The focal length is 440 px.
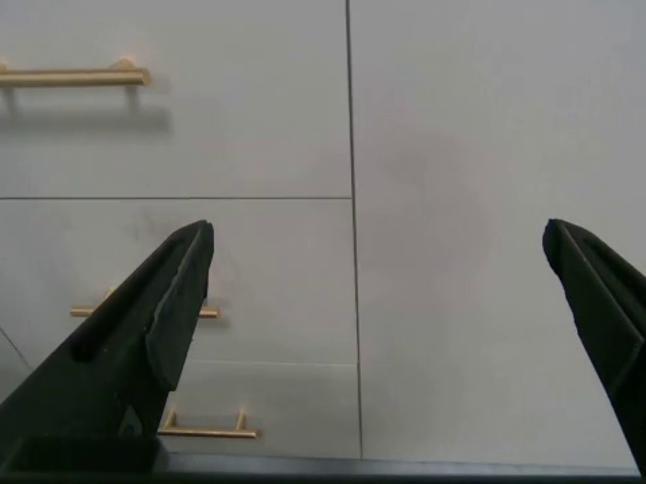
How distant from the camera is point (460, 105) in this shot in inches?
11.20

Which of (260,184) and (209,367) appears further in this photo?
(209,367)

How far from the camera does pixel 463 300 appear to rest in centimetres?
40.9

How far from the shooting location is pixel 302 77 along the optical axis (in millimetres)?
279

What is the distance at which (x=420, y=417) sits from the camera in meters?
0.563

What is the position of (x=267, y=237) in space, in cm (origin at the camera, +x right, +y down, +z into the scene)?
(-4.7, -0.4, 37.1)

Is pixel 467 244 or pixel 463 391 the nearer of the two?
pixel 467 244

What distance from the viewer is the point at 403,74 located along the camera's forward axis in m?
0.274

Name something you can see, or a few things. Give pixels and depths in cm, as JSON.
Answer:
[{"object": "drawer bar", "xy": [41, 78], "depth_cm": 27.3}]

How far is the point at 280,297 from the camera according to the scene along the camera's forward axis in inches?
16.54

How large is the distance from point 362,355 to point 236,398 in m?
0.184

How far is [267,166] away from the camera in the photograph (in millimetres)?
325

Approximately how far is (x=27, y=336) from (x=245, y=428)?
285 millimetres

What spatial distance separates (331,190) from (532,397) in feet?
1.268

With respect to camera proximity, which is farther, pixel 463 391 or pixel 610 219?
pixel 463 391

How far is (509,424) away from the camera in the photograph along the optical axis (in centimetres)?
56.6

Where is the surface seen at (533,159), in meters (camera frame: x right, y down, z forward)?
(0.153, -0.060, 0.307)

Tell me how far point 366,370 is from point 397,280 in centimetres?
15.0
